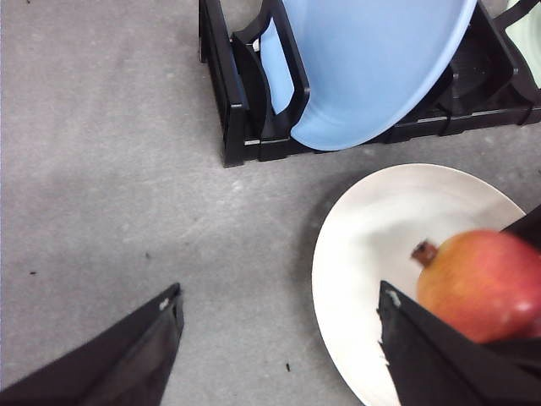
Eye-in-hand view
> From where this photo was taken, how far away is the blue plate at pixel (x=372, y=68)? In centimeters, please. Tell me briefly.
Somewhere near 26.9 centimetres.
> How far away from the viewer does the point at (x=312, y=298) sit? In centimeters, please. Tell me briefly.
Somewhere near 28.9 centimetres.
> How far off is the point at (x=443, y=39) from whoever took this picture? In centimeters, please. Tell me briefly.
Approximately 20.0 centimetres.
> How far back from the lens is the point at (x=226, y=345)? In centimeters, please. Tell me briefly.
Depth: 26.5 centimetres.
> what's the real distance the point at (x=443, y=39) to the blue plate at pixel (x=372, y=68)
In centimeters, please. Tell me briefly.
~7.2 centimetres
